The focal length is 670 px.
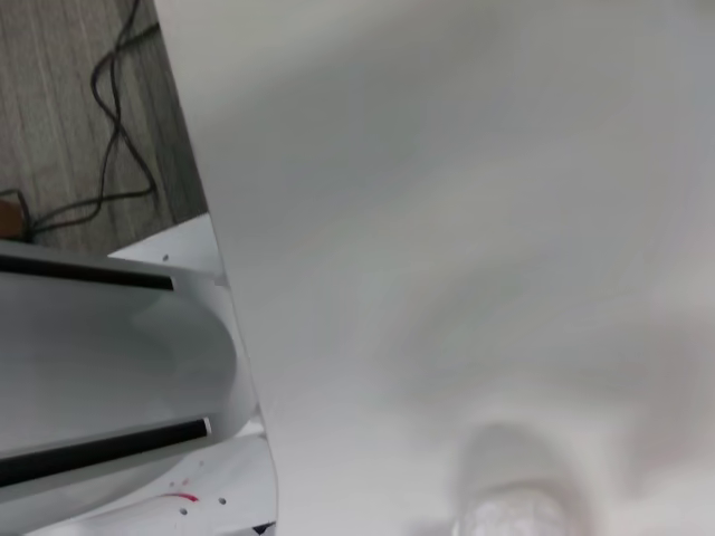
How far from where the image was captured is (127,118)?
132.0 cm

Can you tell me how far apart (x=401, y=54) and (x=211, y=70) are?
86 mm

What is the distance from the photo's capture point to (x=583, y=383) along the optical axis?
9.05 inches

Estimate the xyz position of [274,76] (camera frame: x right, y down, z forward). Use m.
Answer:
(-0.038, -0.081, 0.284)

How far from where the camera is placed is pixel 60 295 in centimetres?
54.5

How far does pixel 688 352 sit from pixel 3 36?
1.608 metres

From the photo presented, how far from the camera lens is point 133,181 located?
1.303 meters

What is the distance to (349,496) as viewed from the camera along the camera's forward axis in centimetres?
25.4

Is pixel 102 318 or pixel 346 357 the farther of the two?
pixel 102 318

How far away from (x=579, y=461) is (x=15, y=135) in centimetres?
147.8

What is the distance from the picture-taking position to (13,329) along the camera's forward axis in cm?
47.4

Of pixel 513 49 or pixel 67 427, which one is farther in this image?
pixel 67 427

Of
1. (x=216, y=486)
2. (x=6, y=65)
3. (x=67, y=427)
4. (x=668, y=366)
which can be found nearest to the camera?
(x=668, y=366)

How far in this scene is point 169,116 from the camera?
50.69 inches

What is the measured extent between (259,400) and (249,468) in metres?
0.544

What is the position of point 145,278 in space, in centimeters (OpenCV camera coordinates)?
(-22.0, 0.9, 68.1)

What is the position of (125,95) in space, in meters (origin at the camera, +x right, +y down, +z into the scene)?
(-0.466, -0.339, 1.328)

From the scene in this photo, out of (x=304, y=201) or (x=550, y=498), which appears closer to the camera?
(x=550, y=498)

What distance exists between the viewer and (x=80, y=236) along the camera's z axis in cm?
133.7

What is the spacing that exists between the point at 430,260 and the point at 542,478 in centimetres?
8.5

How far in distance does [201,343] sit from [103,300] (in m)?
0.128

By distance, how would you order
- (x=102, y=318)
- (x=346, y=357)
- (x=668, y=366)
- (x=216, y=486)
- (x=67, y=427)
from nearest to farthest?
(x=668, y=366) < (x=346, y=357) < (x=67, y=427) < (x=102, y=318) < (x=216, y=486)

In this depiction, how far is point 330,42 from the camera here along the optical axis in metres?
0.276
